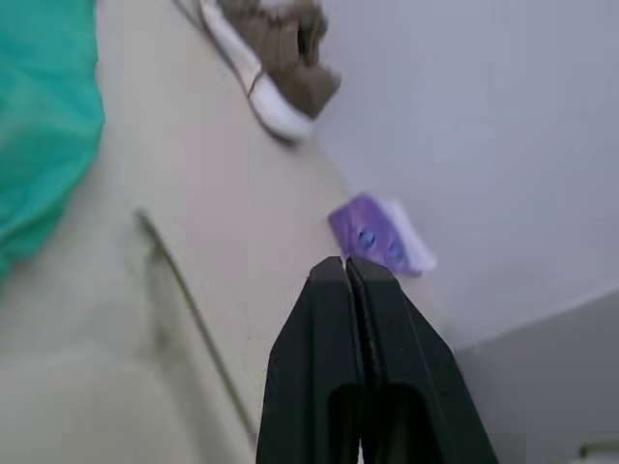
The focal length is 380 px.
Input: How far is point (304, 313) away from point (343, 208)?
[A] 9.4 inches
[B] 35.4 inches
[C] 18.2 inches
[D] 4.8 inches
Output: [C] 18.2 inches
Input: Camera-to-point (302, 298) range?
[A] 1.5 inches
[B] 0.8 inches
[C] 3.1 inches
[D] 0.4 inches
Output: [C] 3.1 inches
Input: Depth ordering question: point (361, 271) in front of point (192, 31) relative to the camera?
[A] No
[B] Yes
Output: [B] Yes
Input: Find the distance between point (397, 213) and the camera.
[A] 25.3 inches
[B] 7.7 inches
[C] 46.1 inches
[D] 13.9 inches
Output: [A] 25.3 inches
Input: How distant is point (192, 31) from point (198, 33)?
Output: 0.4 inches
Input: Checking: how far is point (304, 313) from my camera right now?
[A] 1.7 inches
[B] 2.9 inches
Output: [B] 2.9 inches
